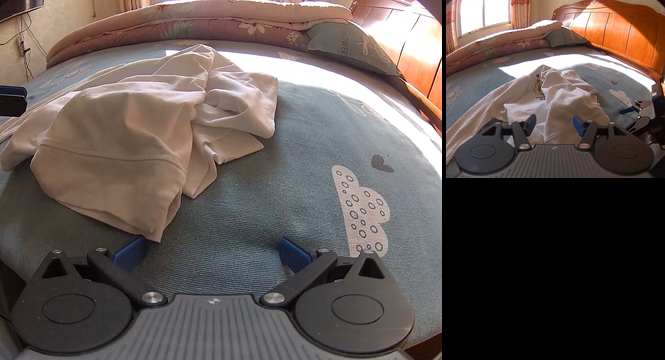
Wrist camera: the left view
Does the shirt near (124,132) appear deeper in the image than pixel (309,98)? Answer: no
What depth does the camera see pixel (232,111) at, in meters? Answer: 0.220 m
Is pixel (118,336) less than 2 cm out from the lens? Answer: no
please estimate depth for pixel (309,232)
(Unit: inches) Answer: 6.1 in
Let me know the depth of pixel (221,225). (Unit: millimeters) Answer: 161 mm
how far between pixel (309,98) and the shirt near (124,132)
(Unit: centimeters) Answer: 31.7 cm
